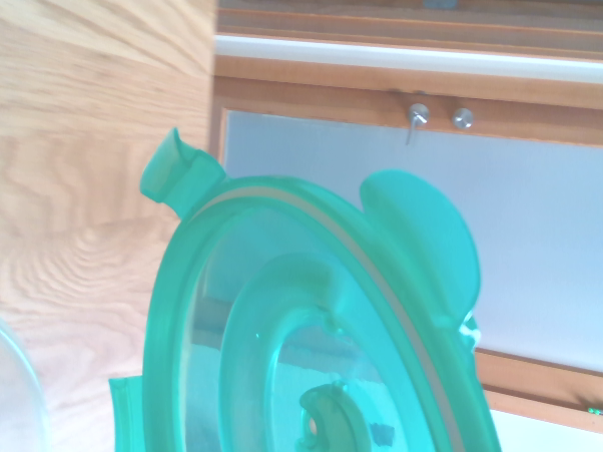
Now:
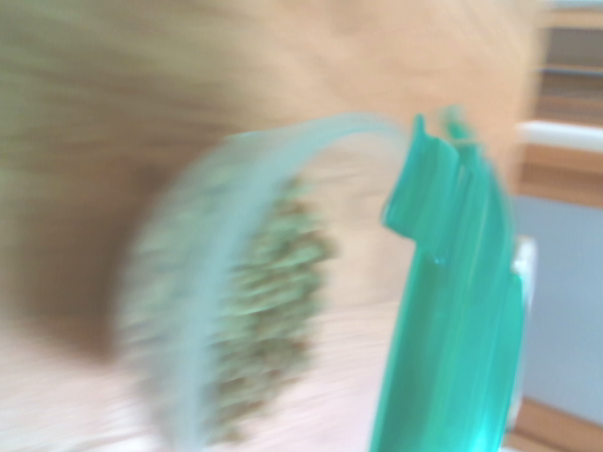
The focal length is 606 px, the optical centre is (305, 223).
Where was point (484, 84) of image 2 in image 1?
[133, 97]
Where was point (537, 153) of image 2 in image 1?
[314, 75]
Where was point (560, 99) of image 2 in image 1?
[326, 19]
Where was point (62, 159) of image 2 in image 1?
out of view
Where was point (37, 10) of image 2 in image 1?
out of view
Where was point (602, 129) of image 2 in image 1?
[368, 48]
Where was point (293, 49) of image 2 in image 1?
out of view
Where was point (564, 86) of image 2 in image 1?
[328, 5]
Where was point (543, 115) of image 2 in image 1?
[312, 37]
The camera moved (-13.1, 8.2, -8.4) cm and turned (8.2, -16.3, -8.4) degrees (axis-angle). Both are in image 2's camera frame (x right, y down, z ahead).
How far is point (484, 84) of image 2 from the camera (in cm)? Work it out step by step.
Same point in image 1: (133, 97)
Lens distortion: small
With the camera's turn undone = (133, 97) rotated by (-8.2, 16.3, 8.4) degrees = (324, 178)
Disparity in x = 324 - 484 = -160 px
Pixels from centre = 324 - 305 = 19 px
Depth = (focal length × move right - pixels from centre × move ahead) / disparity = (606 × (-13.1) - 19 × (-8.4)) / (-160) = (-7938.6 - (-159.6)) / (-160) = -7779 / (-160) = 48.6 cm
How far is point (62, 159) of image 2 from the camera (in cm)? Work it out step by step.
Same point in image 1: out of view, so can't triangulate
Estimated depth ≈ 19.4 cm
